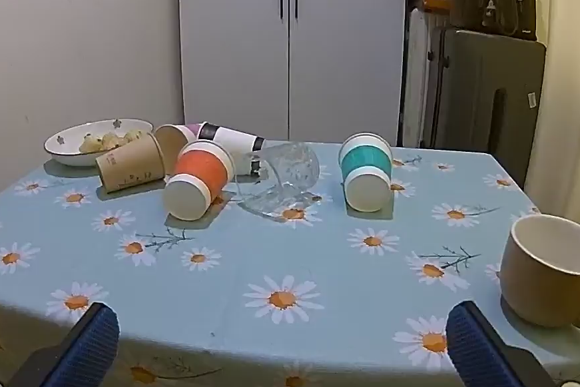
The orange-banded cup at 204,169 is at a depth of 47.8 cm.
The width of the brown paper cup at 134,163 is 5.9 cm.
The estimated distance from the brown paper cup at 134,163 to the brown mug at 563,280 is 51.4 cm.
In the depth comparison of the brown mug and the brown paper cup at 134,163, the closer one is the brown mug.
